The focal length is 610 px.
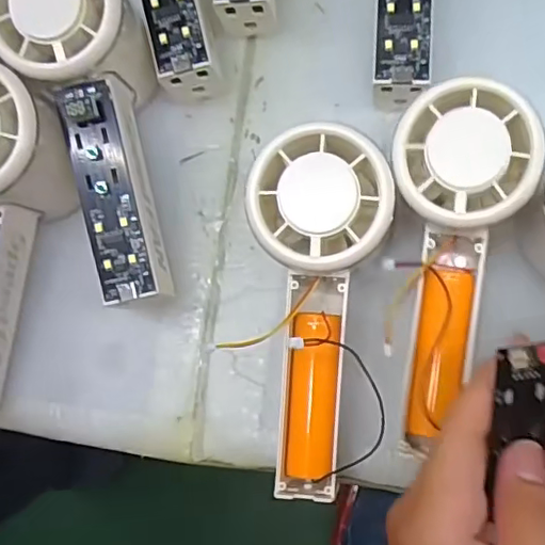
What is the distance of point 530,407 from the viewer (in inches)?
8.29

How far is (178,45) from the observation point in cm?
29.7

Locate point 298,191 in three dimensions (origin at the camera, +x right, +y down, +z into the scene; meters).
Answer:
(0.011, -0.030, 0.241)

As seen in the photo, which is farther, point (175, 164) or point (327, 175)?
point (175, 164)

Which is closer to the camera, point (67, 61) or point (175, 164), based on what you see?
point (67, 61)

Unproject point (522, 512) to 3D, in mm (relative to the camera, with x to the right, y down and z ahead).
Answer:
(89, 86, 201)

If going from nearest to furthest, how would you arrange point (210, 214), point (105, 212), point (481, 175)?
point (481, 175), point (105, 212), point (210, 214)

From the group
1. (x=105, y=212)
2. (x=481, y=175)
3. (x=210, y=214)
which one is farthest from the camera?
(x=210, y=214)

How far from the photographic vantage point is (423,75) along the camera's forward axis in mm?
274

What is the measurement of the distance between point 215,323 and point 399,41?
152 mm

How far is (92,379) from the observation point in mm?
302

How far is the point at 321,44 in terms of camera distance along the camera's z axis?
32.0 cm

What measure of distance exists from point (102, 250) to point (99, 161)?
3.7 centimetres

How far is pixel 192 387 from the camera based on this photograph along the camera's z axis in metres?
0.30

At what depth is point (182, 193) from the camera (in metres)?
0.32

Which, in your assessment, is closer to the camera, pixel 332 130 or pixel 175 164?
pixel 332 130

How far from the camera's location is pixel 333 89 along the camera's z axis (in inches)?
12.34

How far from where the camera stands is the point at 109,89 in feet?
0.95

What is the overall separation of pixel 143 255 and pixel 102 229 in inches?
0.81

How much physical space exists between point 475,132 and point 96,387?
0.21m

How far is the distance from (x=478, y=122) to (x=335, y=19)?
11.9cm

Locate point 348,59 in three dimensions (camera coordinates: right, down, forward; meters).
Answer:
(0.039, -0.104, 0.316)

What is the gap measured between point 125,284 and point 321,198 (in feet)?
0.32
